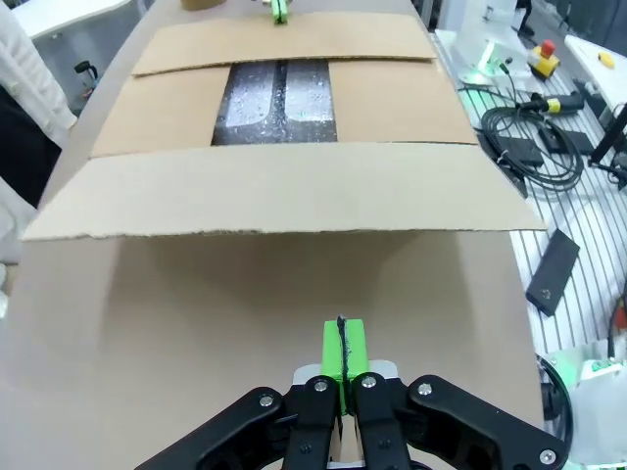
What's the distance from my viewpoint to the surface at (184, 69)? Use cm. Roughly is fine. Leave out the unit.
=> 34
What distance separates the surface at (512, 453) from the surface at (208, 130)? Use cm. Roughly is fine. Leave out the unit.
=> 30
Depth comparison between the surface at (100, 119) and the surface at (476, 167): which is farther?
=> surface at (100, 119)
